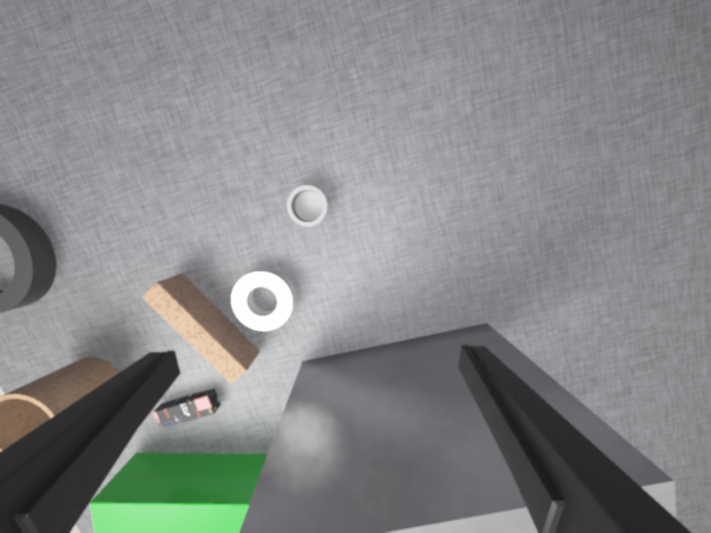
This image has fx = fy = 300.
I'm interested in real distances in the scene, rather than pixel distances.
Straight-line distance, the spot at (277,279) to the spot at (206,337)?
86 mm

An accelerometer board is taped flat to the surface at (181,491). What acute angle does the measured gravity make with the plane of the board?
0°

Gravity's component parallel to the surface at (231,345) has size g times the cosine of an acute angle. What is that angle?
1°

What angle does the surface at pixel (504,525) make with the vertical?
90°

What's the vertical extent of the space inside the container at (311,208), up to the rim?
15 mm

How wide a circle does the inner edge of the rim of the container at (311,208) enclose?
31 mm

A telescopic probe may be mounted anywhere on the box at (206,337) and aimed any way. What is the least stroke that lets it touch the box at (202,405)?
48 mm

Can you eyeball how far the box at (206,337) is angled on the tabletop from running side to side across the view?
49°

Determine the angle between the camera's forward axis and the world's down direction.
10°

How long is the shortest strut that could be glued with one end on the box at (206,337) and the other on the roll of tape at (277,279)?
18 mm

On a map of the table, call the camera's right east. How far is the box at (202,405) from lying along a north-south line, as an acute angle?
71°

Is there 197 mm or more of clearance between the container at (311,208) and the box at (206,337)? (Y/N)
N

